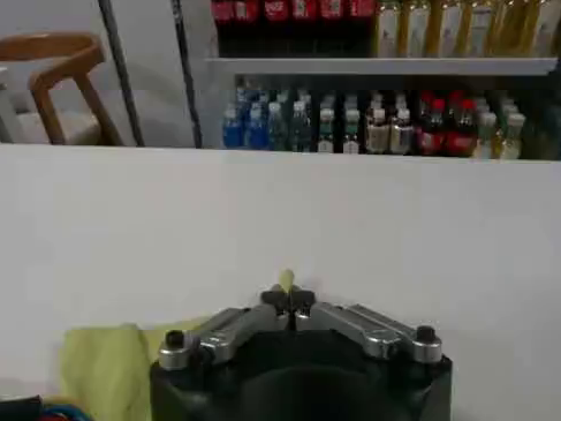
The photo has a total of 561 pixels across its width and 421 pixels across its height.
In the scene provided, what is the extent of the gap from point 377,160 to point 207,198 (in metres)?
0.16

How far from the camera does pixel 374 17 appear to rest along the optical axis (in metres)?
0.96

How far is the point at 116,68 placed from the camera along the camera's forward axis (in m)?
1.74

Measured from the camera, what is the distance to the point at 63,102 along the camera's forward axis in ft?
6.19

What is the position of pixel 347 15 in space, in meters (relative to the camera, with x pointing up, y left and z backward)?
(0.489, -0.168, -0.964)

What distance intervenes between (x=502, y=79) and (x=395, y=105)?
1.069ft

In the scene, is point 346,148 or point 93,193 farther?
point 346,148

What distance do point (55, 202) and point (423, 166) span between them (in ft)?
1.08

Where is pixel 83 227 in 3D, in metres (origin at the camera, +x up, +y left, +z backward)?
(-0.014, 0.156, -0.299)

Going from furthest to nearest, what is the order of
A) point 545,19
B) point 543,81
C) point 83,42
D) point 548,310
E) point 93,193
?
point 83,42, point 543,81, point 545,19, point 93,193, point 548,310

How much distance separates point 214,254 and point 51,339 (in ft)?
0.35

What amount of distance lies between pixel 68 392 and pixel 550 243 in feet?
0.98

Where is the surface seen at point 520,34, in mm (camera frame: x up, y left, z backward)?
(425, -579, -922)

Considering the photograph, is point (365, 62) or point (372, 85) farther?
point (372, 85)

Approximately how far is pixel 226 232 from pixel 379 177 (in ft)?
0.48

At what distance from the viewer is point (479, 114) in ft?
3.39

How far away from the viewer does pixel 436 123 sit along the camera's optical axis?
104.4cm

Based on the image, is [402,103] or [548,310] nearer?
[548,310]

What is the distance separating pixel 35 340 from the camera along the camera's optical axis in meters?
0.21

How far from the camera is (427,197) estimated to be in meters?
0.31

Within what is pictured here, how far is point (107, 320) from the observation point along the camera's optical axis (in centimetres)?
21.8

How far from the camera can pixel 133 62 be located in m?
1.73

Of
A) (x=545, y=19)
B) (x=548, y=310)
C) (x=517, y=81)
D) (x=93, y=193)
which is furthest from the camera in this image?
(x=517, y=81)
